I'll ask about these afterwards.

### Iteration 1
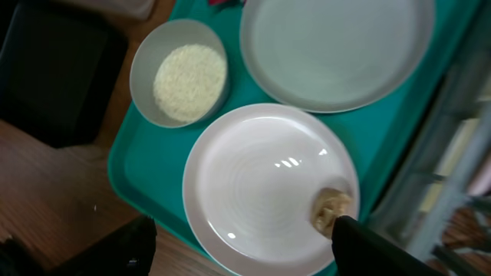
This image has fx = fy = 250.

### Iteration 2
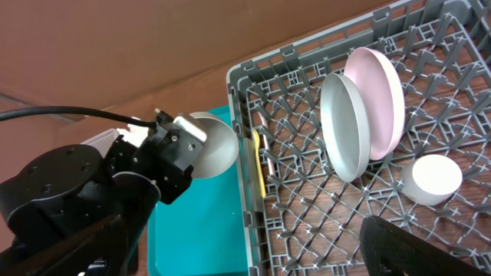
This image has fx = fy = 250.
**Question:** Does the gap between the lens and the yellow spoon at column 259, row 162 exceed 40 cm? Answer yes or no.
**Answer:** Yes

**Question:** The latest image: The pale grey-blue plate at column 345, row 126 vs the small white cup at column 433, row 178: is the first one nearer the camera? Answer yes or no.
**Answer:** No

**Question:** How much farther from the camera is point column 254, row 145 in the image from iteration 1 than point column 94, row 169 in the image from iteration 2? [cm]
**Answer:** 10 cm

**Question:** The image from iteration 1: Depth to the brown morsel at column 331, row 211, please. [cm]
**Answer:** 24 cm

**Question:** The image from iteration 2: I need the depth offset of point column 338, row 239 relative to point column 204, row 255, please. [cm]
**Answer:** -11 cm

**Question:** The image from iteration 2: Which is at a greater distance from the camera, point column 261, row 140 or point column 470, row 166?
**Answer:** Point column 261, row 140

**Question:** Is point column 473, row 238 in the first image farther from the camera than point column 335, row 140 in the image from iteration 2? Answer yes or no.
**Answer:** No

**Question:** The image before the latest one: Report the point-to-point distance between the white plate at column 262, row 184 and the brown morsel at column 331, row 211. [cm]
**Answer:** 8 cm

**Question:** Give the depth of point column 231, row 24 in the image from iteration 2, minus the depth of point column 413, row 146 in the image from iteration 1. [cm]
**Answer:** 38 cm

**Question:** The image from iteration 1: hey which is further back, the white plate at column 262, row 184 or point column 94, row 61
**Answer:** Point column 94, row 61

